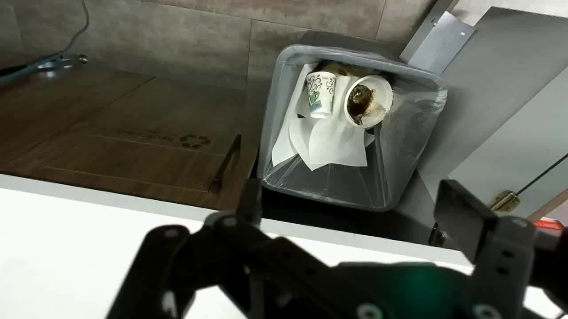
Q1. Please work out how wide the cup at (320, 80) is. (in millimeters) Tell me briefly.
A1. Around 65 mm, I'd say.

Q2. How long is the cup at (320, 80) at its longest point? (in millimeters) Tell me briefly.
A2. I'd say 123 mm.

